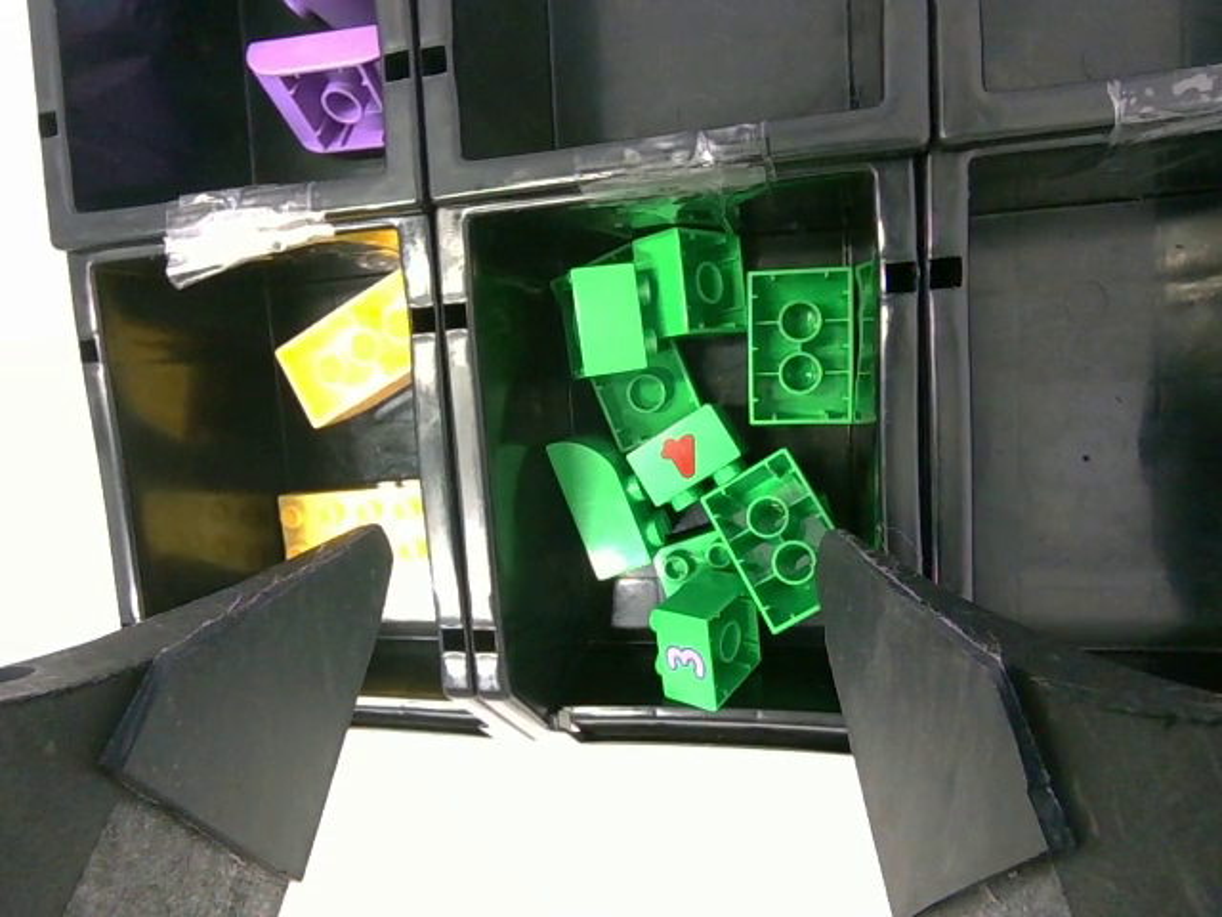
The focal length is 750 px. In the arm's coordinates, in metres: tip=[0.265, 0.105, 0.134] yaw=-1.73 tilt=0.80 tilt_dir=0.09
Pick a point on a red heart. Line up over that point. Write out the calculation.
Red heart: at (684, 455)
Spot straight below the gripper: (681, 485)
Gap right in the picture: about 0.001 m
Gap up in the picture: about 0.009 m
Picture right, in the arm's axes = (cos(yaw), sin(yaw)) = (cos(-1.73), sin(-1.73)) = (-0.159, -0.987)
Picture up, in the arm's axes = (-sin(yaw), cos(yaw)) = (0.987, -0.159)
Move = gap right * picture right + gap up * picture up = 0.001 * (-0.159, -0.987) + 0.009 * (0.987, -0.159) = (0.009, -0.002) m
Target = tip + move = (0.265, 0.105) + (0.009, -0.002) = (0.274, 0.103) m
Distance to move = sqrt(0.009^2 + (-0.002)^2) = 0.009 m
Already lined up (within 0.02 m)? 0.009 < 0.02, so yes
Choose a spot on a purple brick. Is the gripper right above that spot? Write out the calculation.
Purple brick: at (325, 86)
Spot straight below the gripper: (681, 485)
Gap right in the picture: about -0.118 m
Gap up in the picture: about 0.128 m
Picture right, in the arm's axes = (cos(yaw), sin(yaw)) = (cos(-1.73), sin(-1.73)) = (-0.159, -0.987)
Picture up, in the arm's axes = (-sin(yaw), cos(yaw)) = (0.987, -0.159)
Move = gap right * picture right + gap up * picture up = -0.118 * (-0.159, -0.987) + 0.128 * (0.987, -0.159) = (0.145, 0.096) m
Target = tip + move = (0.265, 0.105) + (0.145, 0.096) = (0.410, 0.201) m
Distance to move = sqrt(0.145^2 + 0.096^2) = 0.174 m
Lined up (within 0.02 m)? 0.174 >= 0.02, so no
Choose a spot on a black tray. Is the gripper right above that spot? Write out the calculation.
Black tray: at (669, 163)
Spot straight below the gripper: (681, 485)
Gap right in the picture: about 0.006 m
Gap up in the picture: about 0.083 m
Picture right, in the arm's axes = (cos(yaw), sin(yaw)) = (cos(-1.73), sin(-1.73)) = (-0.159, -0.987)
Picture up, in the arm's axes = (-sin(yaw), cos(yaw)) = (0.987, -0.159)
Move = gap right * picture right + gap up * picture up = 0.006 * (-0.159, -0.987) + 0.083 * (0.987, -0.159) = (0.081, -0.019) m
Target = tip + move = (0.265, 0.105) + (0.081, -0.019) = (0.346, 0.086) m
Distance to move = sqrt(0.081^2 + (-0.019)^2) = 0.083 m
Lined up (within 0.02 m)? 0.083 >= 0.02, so no
